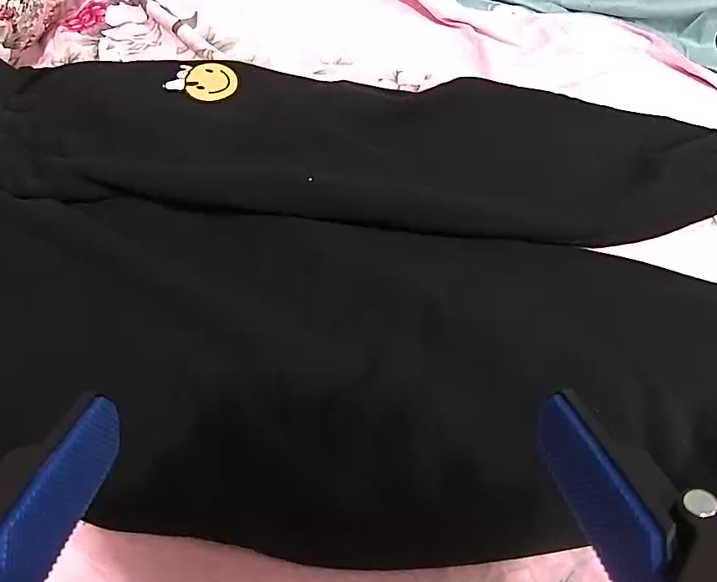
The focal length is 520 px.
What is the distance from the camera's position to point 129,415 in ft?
0.678

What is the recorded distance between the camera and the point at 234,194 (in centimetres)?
28.9

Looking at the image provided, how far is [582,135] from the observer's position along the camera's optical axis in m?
0.408

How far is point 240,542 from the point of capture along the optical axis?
0.189 m

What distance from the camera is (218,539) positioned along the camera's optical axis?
0.188 meters

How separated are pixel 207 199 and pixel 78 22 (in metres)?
0.315

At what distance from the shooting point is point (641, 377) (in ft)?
0.913

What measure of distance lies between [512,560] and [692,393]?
17.1 centimetres

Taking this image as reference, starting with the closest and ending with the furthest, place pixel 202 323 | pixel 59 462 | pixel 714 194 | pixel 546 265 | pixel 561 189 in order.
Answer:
pixel 59 462, pixel 202 323, pixel 546 265, pixel 561 189, pixel 714 194

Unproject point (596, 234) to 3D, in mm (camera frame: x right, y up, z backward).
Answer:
(174, 38, -345)

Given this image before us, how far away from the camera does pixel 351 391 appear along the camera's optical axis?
9.44 inches

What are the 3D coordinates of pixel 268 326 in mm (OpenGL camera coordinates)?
(-44, -17, -249)

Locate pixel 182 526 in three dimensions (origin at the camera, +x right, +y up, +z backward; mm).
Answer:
(-70, -99, -188)

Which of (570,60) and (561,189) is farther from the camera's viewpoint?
(570,60)

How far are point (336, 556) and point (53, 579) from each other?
12.0 centimetres

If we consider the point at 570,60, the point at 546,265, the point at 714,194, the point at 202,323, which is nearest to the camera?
the point at 202,323

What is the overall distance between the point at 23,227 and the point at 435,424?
0.248 meters

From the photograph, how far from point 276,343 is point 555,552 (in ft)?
0.554

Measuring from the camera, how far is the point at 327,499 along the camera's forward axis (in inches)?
8.20

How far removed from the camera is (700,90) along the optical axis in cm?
56.0

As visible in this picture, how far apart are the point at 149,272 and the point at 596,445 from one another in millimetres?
228

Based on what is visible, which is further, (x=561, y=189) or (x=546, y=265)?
(x=561, y=189)
